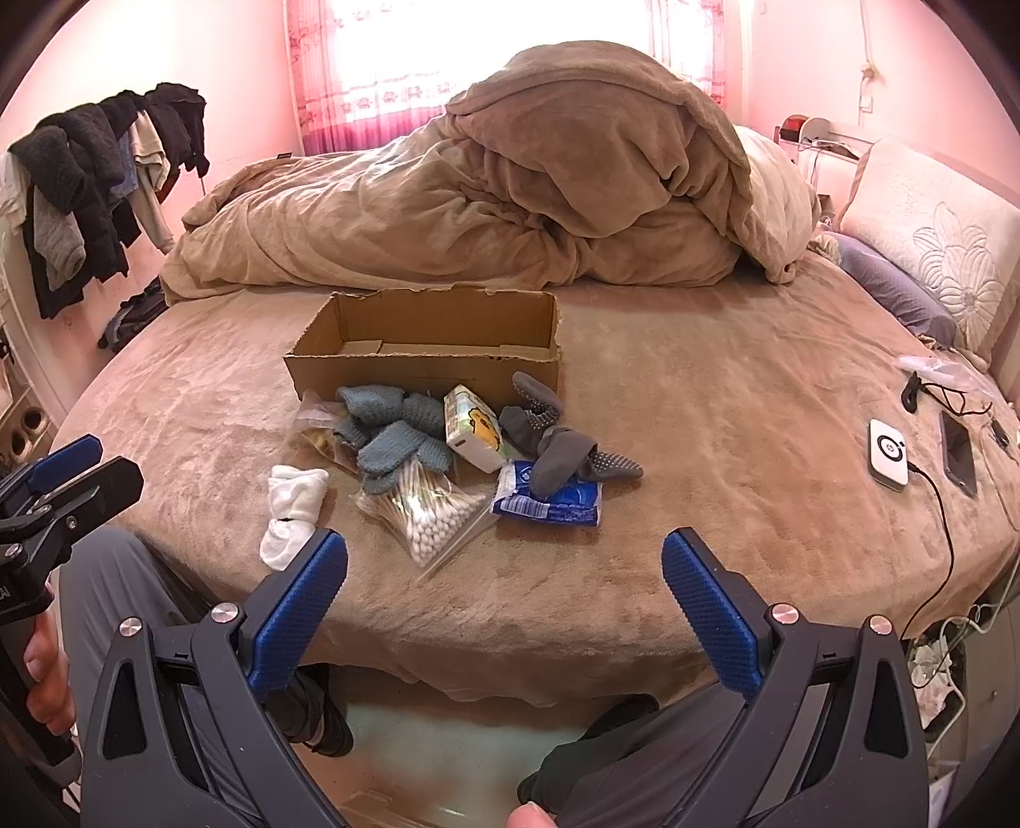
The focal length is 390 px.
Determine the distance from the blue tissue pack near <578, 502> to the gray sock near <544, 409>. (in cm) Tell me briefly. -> Around 9.5cm.
